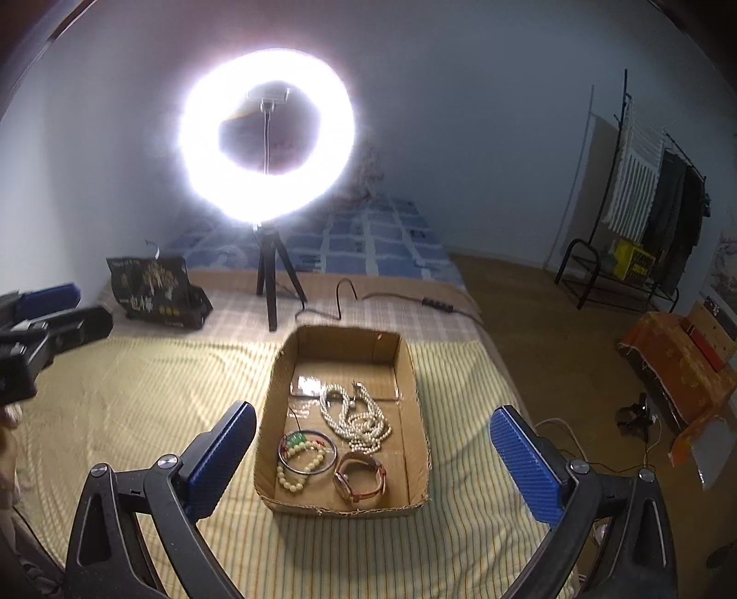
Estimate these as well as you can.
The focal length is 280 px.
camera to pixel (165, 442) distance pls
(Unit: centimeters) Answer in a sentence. Its depth is about 27.9 cm.
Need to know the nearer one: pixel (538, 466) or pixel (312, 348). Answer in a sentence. It's pixel (538, 466).
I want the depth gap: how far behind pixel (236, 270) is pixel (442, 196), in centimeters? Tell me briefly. About 97.0 cm further away.
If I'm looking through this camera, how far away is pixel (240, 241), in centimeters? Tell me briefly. Depth: 83.1 cm.
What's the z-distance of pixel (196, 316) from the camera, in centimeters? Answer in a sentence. I'd estimate 45.7 cm.
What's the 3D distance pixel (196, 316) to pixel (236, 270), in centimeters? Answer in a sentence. It's about 22.4 cm.
